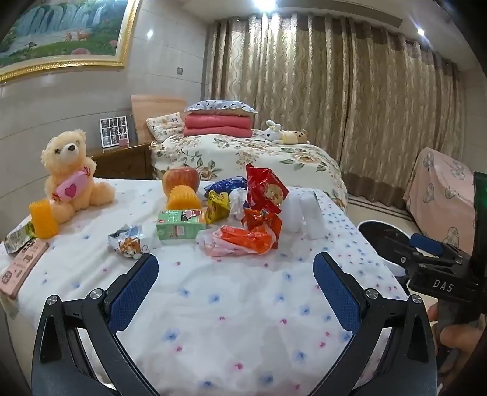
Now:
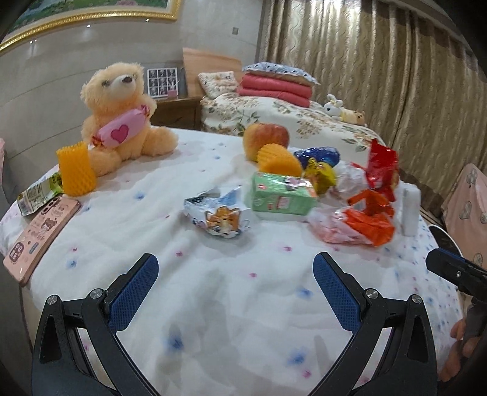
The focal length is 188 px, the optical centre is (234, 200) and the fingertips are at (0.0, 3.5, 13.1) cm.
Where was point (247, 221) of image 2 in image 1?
[146, 246]
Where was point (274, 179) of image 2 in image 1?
[173, 214]
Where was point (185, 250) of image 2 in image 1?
[108, 268]
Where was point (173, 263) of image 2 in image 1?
[101, 276]
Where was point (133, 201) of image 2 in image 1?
[82, 240]
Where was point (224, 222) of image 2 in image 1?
[129, 247]
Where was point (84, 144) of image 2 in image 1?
[47, 200]
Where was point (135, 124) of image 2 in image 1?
[81, 183]
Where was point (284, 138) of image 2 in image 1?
[191, 179]
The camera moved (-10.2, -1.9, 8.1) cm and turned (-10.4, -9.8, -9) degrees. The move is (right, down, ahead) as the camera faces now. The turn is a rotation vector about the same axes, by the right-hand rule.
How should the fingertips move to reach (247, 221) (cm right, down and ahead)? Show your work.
Same point in image 1: (146, 246)
Lens distortion: too large to triangulate
Depth: about 18.9 cm
Right of the camera = (x - centre x) * depth / focal length = (247 - 234) * 18.9 / 188 = 1.3 cm
Down from the camera = (y - centre y) * depth / focal length = (221 - 200) * 18.9 / 188 = 2.1 cm
From the fingertips = (right, down, depth) - fingertips = (1.3, 2.1, 18.9) - (0.0, 3.5, 13.1) = (1.3, -1.4, 5.8) cm
Would closing now pinch that exact spot? no
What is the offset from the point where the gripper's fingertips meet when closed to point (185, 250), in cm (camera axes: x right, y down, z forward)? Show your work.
Same point in image 1: (108, 268)
Lens distortion: too large to triangulate
Depth: about 17.1 cm
Right of the camera: about -4.7 cm
Down from the camera: about 4.8 cm
From the fingertips = (right, down, depth) - fingertips = (-4.7, 4.8, 17.1) - (0.0, 3.5, 13.1) = (-4.7, 1.3, 4.0) cm
Would closing now pinch that exact spot? no
